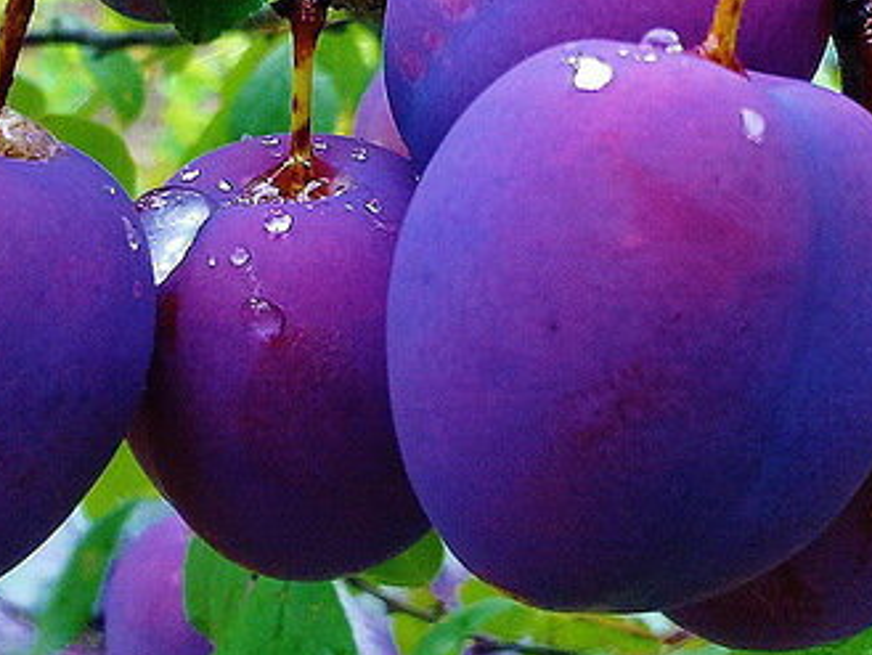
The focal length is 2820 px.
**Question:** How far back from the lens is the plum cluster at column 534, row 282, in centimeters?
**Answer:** Depth: 22.9 centimeters.

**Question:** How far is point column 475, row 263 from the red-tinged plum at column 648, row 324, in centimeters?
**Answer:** Somewhere around 1.5 centimeters.

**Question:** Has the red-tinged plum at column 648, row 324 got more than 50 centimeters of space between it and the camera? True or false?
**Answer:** false

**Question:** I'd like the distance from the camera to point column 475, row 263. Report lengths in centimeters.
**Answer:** Approximately 23.1 centimeters.

